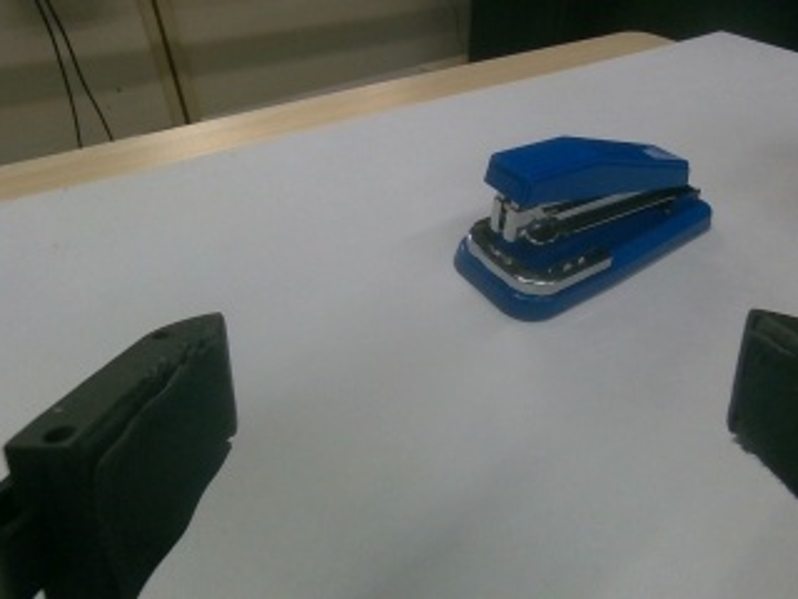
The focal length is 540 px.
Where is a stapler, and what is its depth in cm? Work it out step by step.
Position in the image: (597, 205)
Opposite edges: (457, 268), (678, 157)
Span in the image = √((678 − 457)² + (268 − 157)²) = 247 px
Actual span ≈ 11.6 cm
Distance = focal length × actual span ÷ span in the image = 540 × 11.6 ÷ 247 = 25.4 cm
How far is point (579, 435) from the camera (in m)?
0.183
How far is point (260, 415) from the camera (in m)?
0.187
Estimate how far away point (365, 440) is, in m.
0.180
